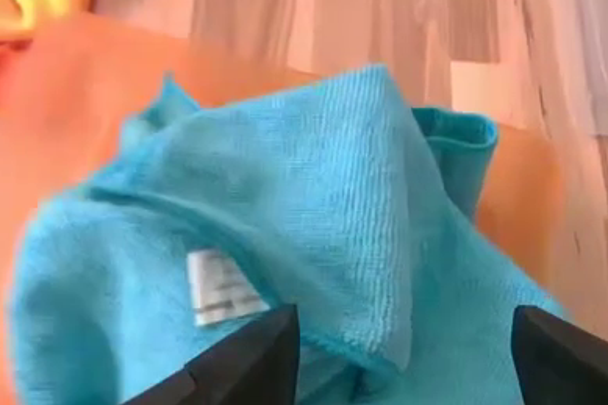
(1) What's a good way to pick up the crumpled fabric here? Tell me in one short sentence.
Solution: Pinch a raised fold of the cloth and lift it gently.
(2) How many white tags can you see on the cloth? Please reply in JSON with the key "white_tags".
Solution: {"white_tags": 1}
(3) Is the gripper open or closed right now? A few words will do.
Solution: It is open.
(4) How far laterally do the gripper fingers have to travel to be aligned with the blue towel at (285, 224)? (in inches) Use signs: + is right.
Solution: -1.4
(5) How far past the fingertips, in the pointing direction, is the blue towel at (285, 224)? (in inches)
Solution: 2.2
